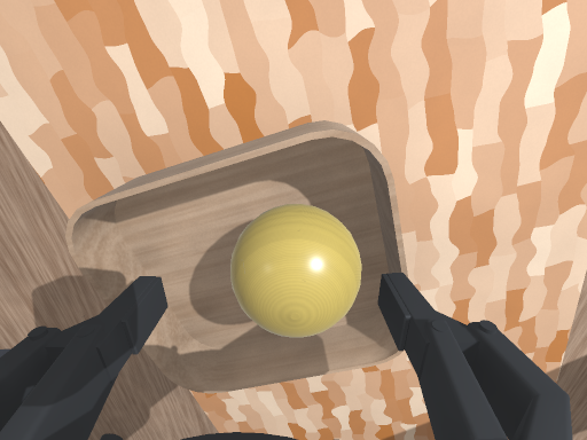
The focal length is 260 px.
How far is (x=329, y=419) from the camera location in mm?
224

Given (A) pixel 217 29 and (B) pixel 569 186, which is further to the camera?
(B) pixel 569 186

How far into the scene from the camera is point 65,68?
11.3cm

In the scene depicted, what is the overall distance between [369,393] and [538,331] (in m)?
0.124

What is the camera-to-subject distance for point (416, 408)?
0.705 ft

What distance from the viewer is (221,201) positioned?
13.5 cm

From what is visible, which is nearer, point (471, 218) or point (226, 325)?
point (471, 218)

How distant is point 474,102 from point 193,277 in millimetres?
168

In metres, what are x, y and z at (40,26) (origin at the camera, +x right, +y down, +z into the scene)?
(-0.102, -0.078, 0.106)

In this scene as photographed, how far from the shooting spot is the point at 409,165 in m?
0.128

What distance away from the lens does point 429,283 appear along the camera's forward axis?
0.159 metres

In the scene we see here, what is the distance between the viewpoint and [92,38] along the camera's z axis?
108mm

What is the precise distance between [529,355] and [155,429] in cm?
30.7

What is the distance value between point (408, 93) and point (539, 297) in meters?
0.152

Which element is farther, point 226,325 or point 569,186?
point 226,325

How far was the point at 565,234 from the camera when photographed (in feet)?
0.469

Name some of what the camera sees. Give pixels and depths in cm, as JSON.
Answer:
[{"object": "tray", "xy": [204, 240], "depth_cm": 14.5}, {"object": "ball", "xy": [296, 270], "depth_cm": 8.9}]

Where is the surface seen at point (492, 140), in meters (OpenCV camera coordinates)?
(0.092, -0.037, 0.122)
